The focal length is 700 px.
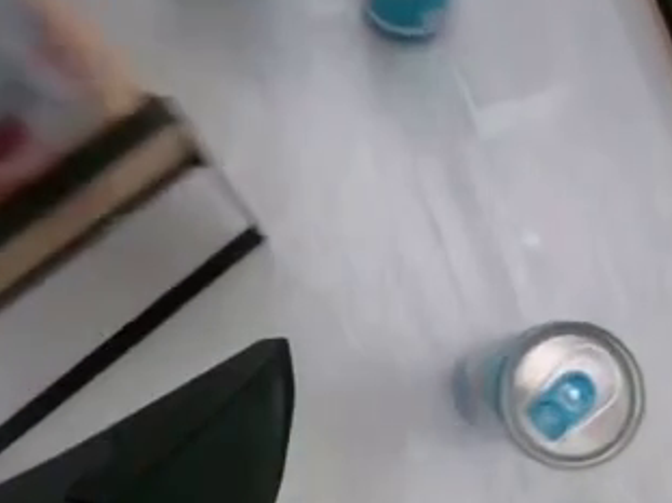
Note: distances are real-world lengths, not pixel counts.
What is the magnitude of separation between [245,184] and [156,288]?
7.2 cm

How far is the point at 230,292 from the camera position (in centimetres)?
38.3

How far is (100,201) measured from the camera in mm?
238

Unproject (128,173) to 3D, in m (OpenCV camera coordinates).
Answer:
(-0.065, -0.025, 0.237)

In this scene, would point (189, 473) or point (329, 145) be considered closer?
point (189, 473)

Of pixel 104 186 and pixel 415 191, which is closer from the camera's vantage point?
pixel 104 186

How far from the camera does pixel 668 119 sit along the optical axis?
0.389 m

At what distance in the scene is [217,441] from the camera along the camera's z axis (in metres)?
0.078

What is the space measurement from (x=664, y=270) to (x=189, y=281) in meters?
0.260

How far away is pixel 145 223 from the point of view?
39.4 centimetres

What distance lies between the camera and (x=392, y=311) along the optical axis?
377mm

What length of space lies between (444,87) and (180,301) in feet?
0.613

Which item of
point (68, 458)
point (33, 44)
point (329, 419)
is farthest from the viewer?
point (329, 419)

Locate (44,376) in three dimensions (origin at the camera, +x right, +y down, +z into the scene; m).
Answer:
(-0.145, 0.064, 0.381)

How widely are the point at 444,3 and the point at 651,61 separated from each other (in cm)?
13.2

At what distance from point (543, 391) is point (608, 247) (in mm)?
170

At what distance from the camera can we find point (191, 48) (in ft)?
1.354

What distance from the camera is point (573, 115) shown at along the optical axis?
15.46 inches

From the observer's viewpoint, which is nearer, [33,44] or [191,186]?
[33,44]

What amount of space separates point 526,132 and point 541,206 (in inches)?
1.73

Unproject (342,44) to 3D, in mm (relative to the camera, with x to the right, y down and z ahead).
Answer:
(5, -119, 408)

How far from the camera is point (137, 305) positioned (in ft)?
1.265

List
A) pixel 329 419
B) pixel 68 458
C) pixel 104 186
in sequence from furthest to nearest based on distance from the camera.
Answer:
1. pixel 329 419
2. pixel 104 186
3. pixel 68 458
